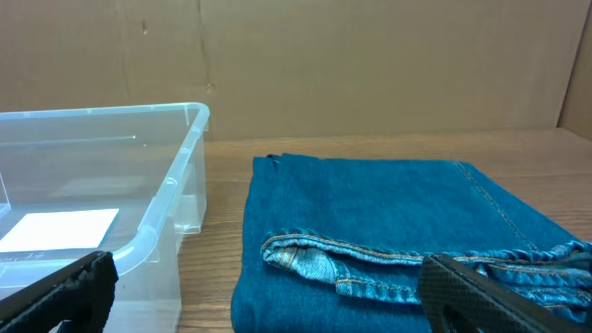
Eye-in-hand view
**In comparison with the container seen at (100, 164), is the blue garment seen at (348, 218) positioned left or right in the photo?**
right

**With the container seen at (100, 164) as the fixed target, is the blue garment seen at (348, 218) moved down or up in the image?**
up

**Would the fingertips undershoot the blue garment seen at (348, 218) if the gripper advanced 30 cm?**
nope

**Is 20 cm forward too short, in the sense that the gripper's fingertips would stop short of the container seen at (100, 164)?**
yep

